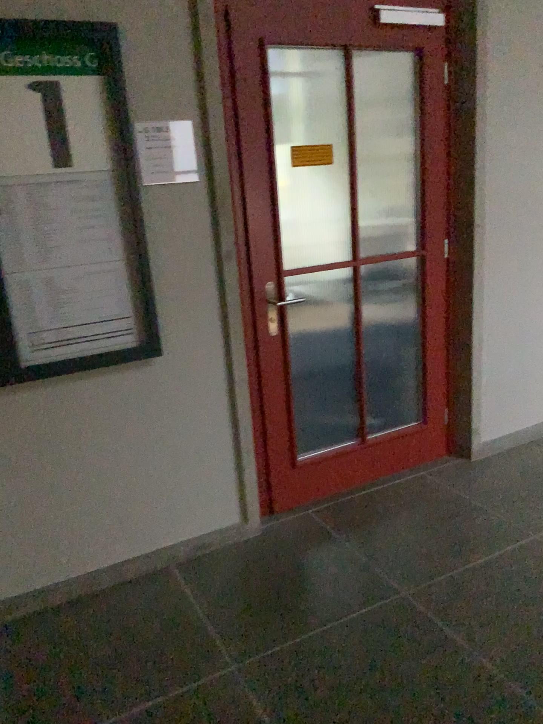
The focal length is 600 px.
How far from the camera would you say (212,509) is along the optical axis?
2562 mm

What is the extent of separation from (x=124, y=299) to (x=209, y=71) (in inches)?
35.1

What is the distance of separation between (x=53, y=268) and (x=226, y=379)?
790 mm

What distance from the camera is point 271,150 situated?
95.5 inches

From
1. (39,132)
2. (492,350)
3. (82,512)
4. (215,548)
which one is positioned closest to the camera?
(39,132)

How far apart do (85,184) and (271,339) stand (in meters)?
0.98

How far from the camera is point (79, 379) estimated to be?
2.19 m

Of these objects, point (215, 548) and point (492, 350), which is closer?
point (215, 548)

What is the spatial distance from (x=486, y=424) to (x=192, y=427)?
5.39ft

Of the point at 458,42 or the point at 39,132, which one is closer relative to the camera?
the point at 39,132

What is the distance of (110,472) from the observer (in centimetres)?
231

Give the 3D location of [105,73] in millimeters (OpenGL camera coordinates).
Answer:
(-553, 937, -2004)

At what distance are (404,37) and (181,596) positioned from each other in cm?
247

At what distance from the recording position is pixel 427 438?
3117mm

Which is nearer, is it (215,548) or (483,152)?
(215,548)

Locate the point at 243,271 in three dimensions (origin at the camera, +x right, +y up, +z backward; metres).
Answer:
(-0.11, 0.33, -2.39)

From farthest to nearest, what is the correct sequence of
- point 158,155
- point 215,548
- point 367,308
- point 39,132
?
point 367,308
point 215,548
point 158,155
point 39,132

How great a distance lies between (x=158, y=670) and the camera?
1899 millimetres

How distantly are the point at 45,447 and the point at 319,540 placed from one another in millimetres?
1183

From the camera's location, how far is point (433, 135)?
2.79 meters

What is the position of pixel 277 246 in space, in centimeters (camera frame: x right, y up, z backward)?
(3, 46, -254)

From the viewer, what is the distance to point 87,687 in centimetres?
186

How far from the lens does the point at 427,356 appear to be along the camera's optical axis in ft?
9.89
